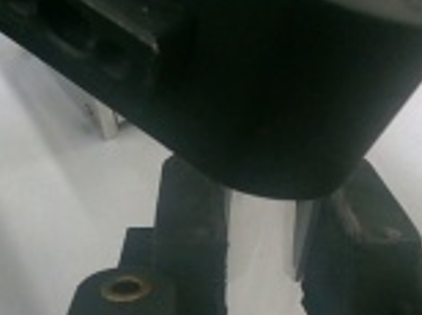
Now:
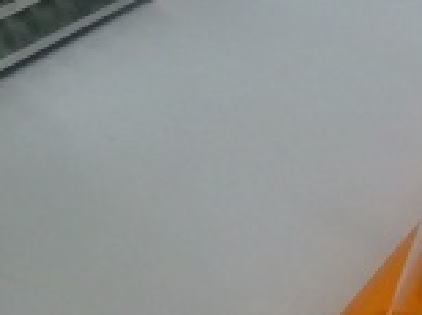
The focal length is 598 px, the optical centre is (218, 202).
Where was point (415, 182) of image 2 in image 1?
out of view
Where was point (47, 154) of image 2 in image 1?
[385, 171]
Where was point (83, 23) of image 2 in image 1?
out of view
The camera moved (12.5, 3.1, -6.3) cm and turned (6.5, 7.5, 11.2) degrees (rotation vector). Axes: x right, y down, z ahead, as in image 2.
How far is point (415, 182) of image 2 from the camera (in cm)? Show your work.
Same point in image 1: out of view, so can't triangulate
Estimated depth ≈ 27.6 cm
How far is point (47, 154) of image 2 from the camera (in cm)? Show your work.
Same point in image 1: (385, 171)
Lens distortion: small
Corrected for the turn = (385, 171) rotated by (-6.5, -7.5, -11.2) degrees = (301, 215)
Disparity in x = 301 - 47 = 254 px
Pixels from centre = 301 - 218 = 83 px
Depth = (focal length × move right - pixels from centre × move ahead) / disparity = (598 × 12.5 - 83 × (-6.3)) / 254 = (7475 - (-522.9)) / 254 = 7997.9 / 254 = 31.5 cm
